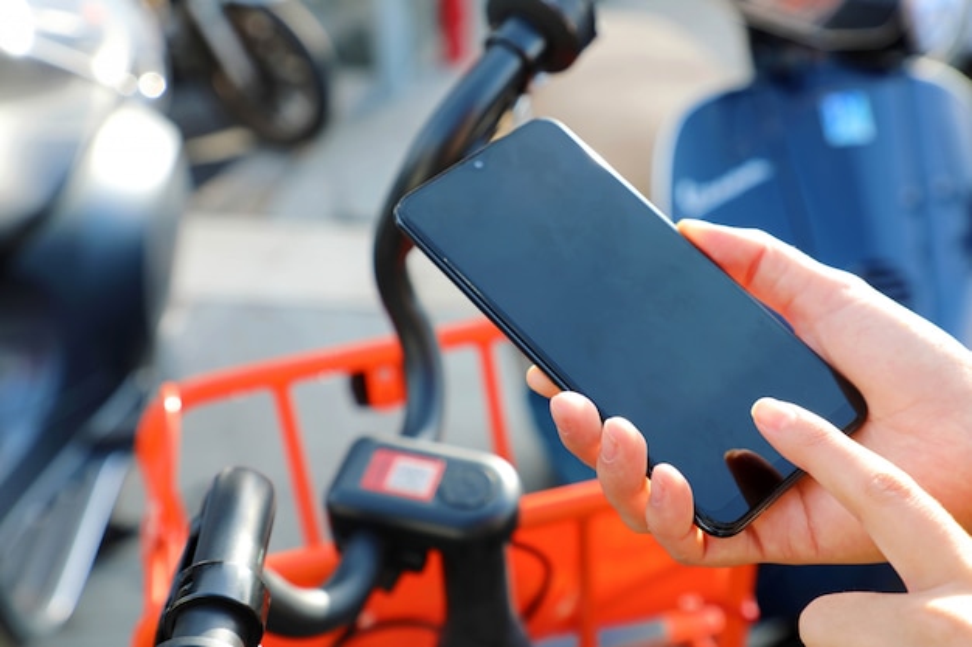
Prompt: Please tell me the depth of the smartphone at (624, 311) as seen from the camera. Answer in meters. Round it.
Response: 0.55

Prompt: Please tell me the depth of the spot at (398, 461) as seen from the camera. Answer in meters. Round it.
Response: 0.57

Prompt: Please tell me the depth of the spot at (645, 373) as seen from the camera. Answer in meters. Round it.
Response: 0.54

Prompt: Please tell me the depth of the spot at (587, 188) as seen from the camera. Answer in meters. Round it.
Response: 0.56

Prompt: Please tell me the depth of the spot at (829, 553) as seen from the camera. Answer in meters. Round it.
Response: 0.56

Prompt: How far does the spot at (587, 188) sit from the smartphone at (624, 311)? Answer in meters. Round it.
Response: 0.05

